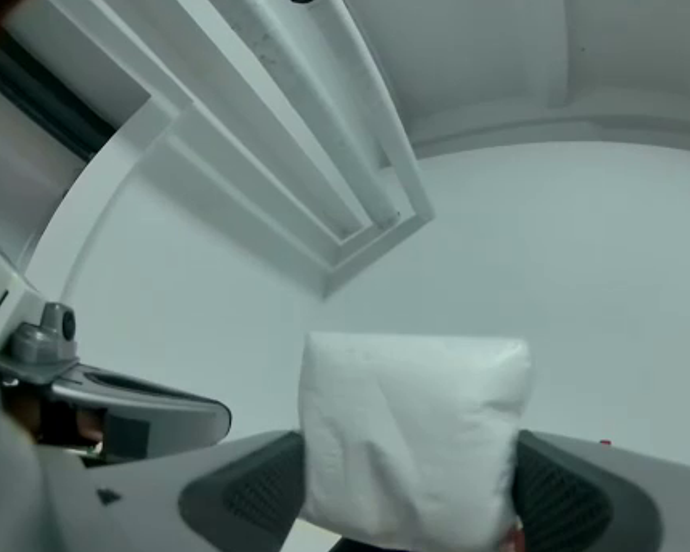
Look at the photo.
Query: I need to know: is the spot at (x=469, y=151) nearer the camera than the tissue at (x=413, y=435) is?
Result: No
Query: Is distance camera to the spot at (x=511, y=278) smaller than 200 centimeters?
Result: Yes
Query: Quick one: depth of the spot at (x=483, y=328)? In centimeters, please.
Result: 72.6 centimeters from the camera.
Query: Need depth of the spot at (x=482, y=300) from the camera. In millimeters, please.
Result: It's about 778 millimeters away.
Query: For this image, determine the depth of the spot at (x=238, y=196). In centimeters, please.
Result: The spot at (x=238, y=196) sits about 94.0 centimeters away.
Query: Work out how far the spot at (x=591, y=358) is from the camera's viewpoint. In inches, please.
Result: I'd estimate 18.4 inches.
